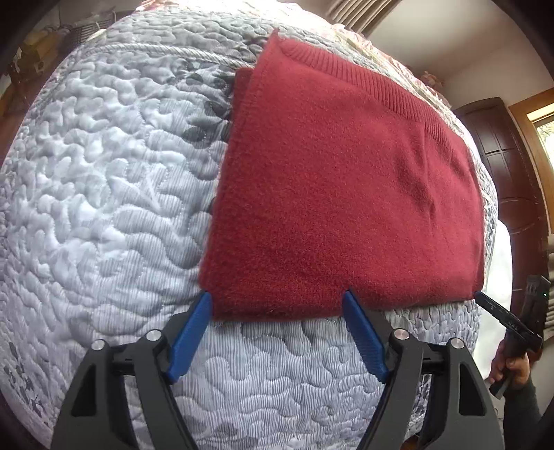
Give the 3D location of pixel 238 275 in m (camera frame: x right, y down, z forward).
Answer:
(-0.022, 0.023, 0.120)

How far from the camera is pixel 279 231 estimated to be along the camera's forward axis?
0.435 ft

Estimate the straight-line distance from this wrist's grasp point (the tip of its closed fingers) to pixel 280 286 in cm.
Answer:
0.5

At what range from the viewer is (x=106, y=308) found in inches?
3.49

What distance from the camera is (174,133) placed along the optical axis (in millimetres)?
132

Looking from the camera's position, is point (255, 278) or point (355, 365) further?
point (355, 365)

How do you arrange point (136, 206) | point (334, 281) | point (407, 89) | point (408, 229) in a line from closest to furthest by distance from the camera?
point (136, 206)
point (334, 281)
point (408, 229)
point (407, 89)

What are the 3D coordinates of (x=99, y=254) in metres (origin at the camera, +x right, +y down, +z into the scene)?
(-0.108, 0.012, 0.096)

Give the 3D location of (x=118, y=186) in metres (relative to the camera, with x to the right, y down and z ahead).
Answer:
(-0.105, -0.032, 0.109)

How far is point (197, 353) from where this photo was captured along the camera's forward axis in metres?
0.110

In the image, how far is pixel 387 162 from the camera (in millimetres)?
192

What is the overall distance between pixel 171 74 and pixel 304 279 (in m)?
0.210

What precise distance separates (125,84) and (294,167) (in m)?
0.176

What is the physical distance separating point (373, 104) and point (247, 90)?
0.156 m

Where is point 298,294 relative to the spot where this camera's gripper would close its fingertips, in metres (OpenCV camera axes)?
(0.014, 0.003, 0.000)

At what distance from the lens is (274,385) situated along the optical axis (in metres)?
0.126

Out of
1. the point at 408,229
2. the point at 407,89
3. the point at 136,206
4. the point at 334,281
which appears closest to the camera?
the point at 136,206

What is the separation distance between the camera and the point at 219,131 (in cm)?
15.0

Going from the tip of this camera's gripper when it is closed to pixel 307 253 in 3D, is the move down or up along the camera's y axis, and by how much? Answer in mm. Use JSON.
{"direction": "up", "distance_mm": 23}

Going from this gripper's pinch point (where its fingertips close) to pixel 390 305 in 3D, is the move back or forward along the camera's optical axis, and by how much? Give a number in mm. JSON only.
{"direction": "forward", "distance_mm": 35}

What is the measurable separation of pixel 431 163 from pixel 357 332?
267mm

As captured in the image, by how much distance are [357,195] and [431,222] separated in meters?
0.127

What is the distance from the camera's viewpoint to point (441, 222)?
219 millimetres

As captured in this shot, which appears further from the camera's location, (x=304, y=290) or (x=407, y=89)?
(x=407, y=89)

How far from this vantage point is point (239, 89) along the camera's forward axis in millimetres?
152

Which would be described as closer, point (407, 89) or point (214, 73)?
point (214, 73)

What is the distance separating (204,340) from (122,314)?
0.176 feet
